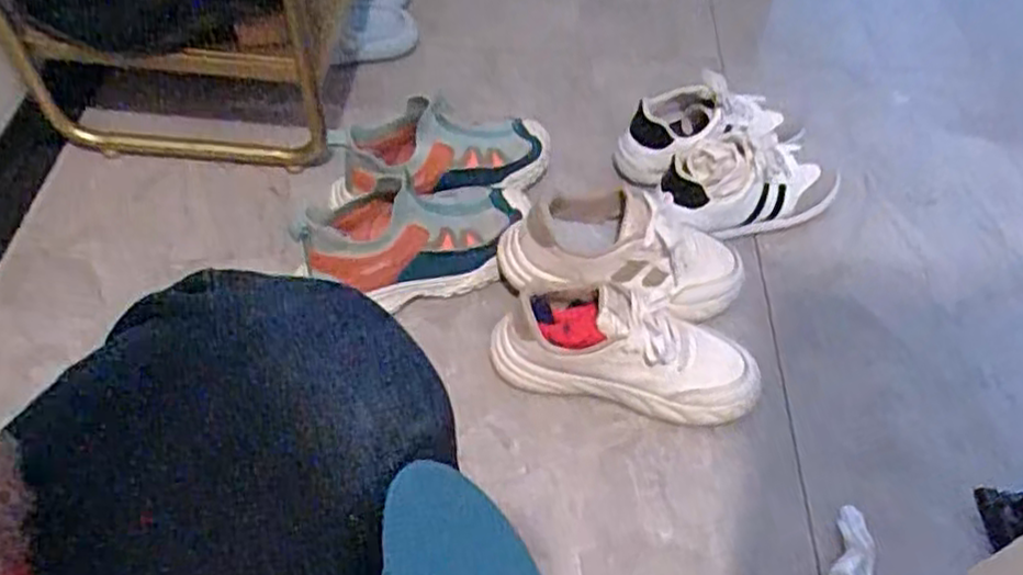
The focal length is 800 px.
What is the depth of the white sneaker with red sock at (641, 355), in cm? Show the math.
Edges: (494, 325), (760, 384)
Actual size: about 24.6 cm
Size in pixels = sqrt((760 - 494)^2 + (384 - 325)^2) = 272 px
Distance from the camera = focal length * actual size / size in pixels = 800 * 24.6 / 272 = 72.4 cm
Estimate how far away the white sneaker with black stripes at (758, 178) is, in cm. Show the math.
Edges: (662, 203), (837, 171)
Actual size: about 19.2 cm
Size in pixels = sqrt((837 - 662)^2 + (203 - 171)^2) = 178 px
Distance from the camera = focal length * actual size / size in pixels = 800 * 19.2 / 178 = 86.3 cm
